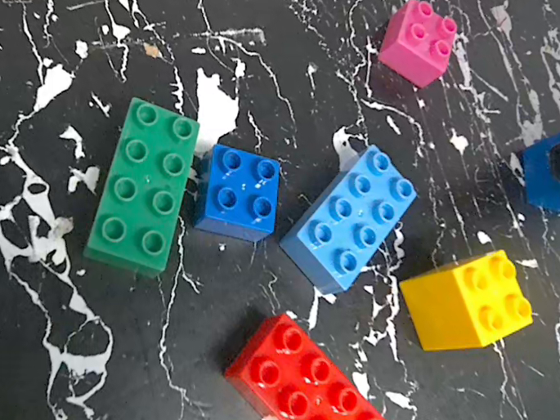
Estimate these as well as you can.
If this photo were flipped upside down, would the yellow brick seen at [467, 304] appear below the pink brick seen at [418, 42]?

no

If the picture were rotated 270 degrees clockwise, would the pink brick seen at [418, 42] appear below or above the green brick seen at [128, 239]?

above

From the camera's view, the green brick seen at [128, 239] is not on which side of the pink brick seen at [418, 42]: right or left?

right

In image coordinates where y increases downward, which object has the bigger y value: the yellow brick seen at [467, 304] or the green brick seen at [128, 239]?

the yellow brick

